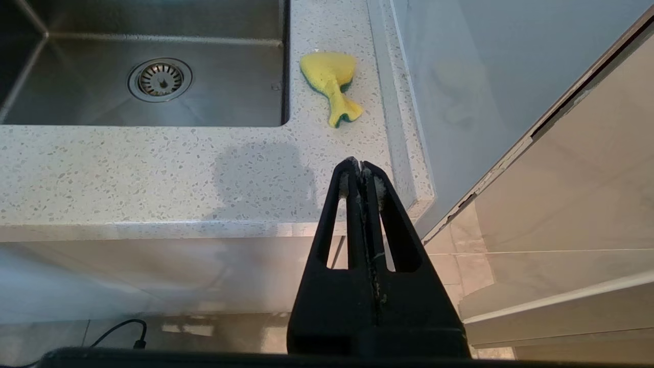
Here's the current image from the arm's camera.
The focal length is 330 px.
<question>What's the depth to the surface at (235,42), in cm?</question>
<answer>The depth is 67.2 cm.</answer>
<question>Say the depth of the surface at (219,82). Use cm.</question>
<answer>The camera is 62.2 cm from the surface at (219,82).</answer>
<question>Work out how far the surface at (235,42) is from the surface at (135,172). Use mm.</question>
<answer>475 mm</answer>
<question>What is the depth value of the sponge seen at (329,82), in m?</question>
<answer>Its depth is about 0.337 m.</answer>
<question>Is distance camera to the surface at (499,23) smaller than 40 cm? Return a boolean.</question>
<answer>True</answer>
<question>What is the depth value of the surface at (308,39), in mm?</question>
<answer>Somewhere near 398 mm.</answer>
